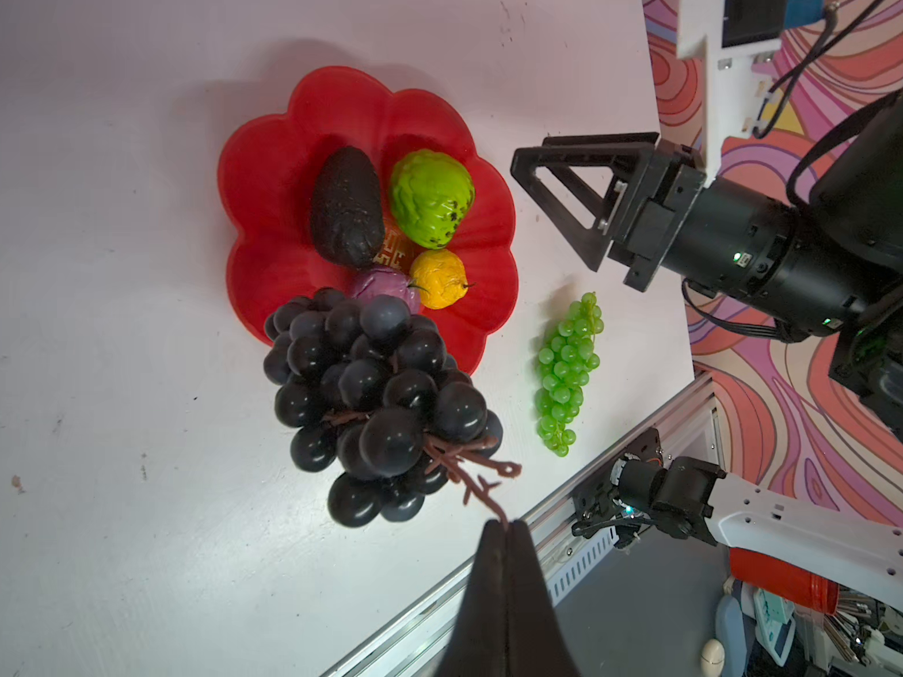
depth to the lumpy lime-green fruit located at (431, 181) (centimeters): 32.0
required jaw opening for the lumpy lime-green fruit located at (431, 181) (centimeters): 6.7
